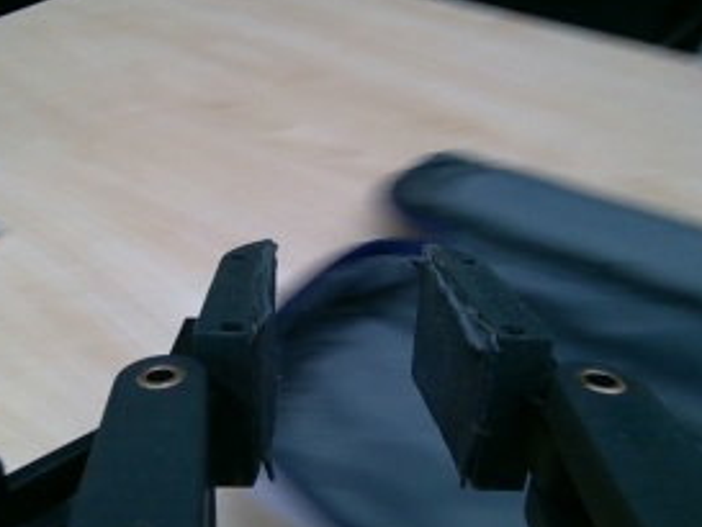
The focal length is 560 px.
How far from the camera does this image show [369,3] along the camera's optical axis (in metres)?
0.479

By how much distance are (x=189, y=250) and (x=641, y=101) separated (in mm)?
308

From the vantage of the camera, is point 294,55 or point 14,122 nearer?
point 14,122

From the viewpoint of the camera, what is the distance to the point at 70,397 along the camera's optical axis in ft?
0.657

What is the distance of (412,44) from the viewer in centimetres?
42.6

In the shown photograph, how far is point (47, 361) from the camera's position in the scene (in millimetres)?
210

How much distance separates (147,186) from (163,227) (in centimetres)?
3.5

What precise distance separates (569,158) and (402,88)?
11.6cm

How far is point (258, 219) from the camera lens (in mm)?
276

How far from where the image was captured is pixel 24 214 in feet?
0.880

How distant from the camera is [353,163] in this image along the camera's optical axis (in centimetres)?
31.4

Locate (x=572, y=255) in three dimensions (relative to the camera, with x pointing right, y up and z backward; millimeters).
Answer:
(103, 4, -273)

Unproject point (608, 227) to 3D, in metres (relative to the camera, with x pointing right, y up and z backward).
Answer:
(0.125, 0.017, -0.284)

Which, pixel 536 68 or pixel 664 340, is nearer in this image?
pixel 664 340

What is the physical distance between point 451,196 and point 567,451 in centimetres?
23.0

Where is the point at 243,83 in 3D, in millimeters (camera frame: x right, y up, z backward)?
(-73, 121, -371)

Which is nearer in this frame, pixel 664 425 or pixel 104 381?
pixel 664 425

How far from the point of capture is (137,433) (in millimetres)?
60

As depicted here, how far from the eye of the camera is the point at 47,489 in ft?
0.199

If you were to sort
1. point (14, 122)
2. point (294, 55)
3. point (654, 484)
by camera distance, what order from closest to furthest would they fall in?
point (654, 484)
point (14, 122)
point (294, 55)

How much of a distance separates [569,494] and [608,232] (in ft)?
0.774

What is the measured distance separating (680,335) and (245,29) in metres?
0.359

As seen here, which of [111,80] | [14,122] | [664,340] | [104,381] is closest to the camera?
[104,381]
